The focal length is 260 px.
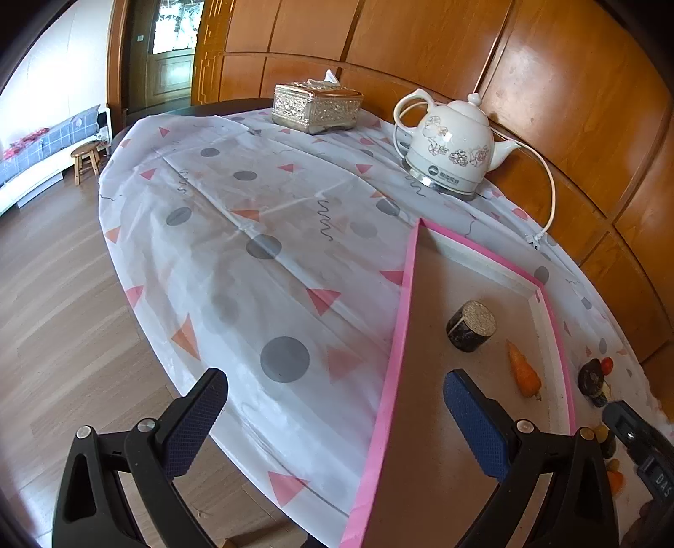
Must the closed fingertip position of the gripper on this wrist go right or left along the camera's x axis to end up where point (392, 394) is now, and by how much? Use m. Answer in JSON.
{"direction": "right", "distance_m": 0.031}

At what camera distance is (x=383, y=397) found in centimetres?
14.2

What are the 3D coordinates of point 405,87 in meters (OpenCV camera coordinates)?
(0.169, -0.497, 0.457)

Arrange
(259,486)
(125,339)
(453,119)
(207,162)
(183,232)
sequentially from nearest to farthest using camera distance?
(259,486), (183,232), (207,162), (453,119), (125,339)

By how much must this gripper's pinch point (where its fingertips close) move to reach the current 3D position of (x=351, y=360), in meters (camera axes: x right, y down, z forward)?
(0.011, 0.009, 0.036)

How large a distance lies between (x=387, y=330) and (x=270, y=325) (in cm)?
8.4

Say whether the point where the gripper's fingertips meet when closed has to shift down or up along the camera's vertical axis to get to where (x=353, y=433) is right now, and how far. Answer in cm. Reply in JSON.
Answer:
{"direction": "down", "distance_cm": 4.9}

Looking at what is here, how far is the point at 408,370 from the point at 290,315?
0.090 meters

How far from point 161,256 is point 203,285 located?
2.38 inches

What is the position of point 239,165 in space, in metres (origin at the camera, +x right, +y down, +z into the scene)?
(-0.129, -0.174, 0.303)

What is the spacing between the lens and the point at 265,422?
13.9 centimetres

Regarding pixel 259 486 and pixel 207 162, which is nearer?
pixel 259 486

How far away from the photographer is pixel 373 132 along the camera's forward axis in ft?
1.685

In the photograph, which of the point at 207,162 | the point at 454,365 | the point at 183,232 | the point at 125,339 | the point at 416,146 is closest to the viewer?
the point at 454,365

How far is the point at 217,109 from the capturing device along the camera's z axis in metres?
0.486

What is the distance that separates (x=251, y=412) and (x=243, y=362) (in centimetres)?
3.3

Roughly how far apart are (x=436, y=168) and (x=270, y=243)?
321 mm

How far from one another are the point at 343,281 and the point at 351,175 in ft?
0.616

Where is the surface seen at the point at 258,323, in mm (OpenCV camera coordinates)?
(-51, 20, 168)

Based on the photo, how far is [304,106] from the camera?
394 millimetres

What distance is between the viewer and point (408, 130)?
0.393 m

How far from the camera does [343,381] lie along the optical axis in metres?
0.156

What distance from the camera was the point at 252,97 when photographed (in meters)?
0.781

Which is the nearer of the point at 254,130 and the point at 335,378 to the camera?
the point at 335,378

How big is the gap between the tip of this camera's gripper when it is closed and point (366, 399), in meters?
0.043

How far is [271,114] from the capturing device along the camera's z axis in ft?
1.614
